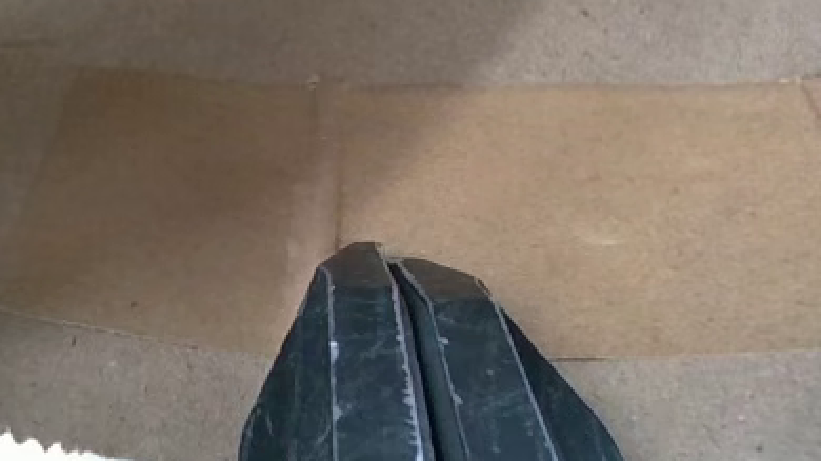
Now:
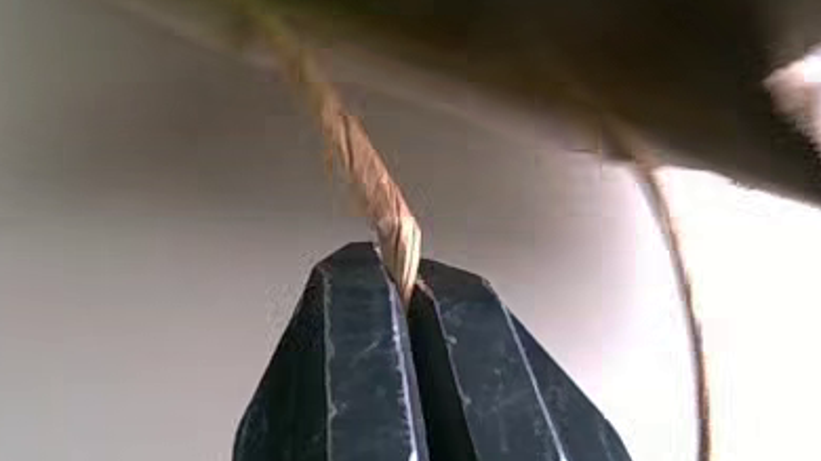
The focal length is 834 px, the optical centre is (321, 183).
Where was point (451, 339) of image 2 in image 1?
on the gripper
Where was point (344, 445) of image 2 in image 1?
on the gripper
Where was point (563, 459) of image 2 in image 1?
on the gripper
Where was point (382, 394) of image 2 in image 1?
on the gripper
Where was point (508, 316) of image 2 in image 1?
on the gripper
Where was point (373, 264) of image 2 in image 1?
on the gripper
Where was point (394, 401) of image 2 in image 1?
on the gripper
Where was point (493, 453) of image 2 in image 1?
on the gripper
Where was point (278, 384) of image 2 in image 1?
on the gripper
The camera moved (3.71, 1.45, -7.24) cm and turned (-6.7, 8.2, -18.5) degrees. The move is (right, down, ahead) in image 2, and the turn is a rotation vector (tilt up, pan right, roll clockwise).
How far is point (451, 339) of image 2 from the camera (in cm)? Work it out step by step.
In image 1: it moves with the camera, so can't triangulate
Estimated depth ≈ 7.2 cm
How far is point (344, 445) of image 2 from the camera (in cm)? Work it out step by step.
In image 1: it moves with the camera, so can't triangulate
Estimated depth ≈ 6.1 cm
